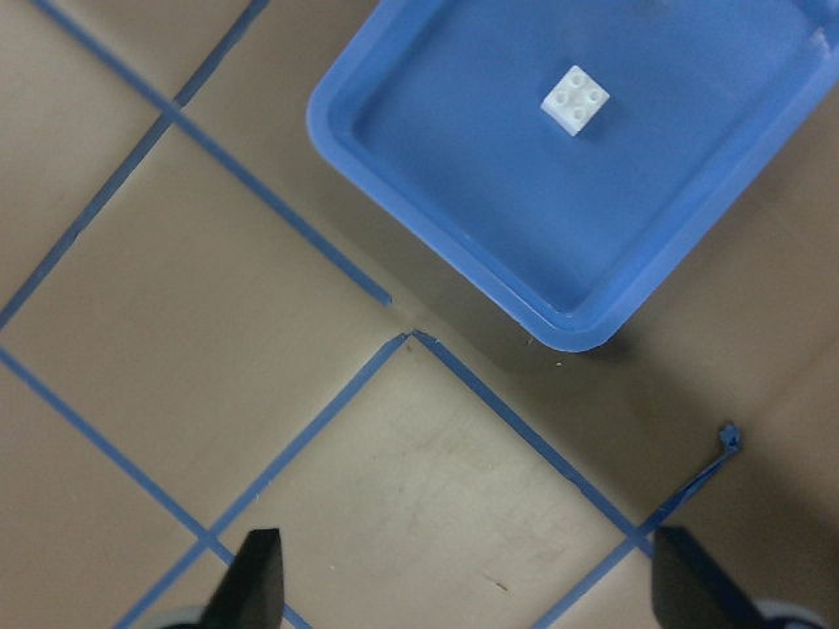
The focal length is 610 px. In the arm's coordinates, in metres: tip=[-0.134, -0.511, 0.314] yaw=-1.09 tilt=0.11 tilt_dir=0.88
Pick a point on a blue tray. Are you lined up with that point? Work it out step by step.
Blue tray: pixel (433, 222)
Where the gripper would land: (460, 390)
Gap right in the image ≈ -0.015 m
Gap up in the image ≈ 0.116 m
Image right, in the arm's axes = (cos(yaw), sin(yaw)) = (cos(-1.09), sin(-1.09)) = (0.462, -0.887)
Image up, in the arm's axes = (-sin(yaw), cos(yaw)) = (0.887, 0.462)
Move = gap right × image right + gap up × image up = -0.015 × (0.462, -0.887) + 0.116 × (0.887, 0.462) = (0.096, 0.067) m
Target = tip + move = (-0.134, -0.511) + (0.096, 0.067) = (-0.038, -0.444) m
Length of the move = √(0.096² + 0.067²) = 0.117 m
Lined up (within 0.02 m)? 0.117 ≥ 0.02, so no
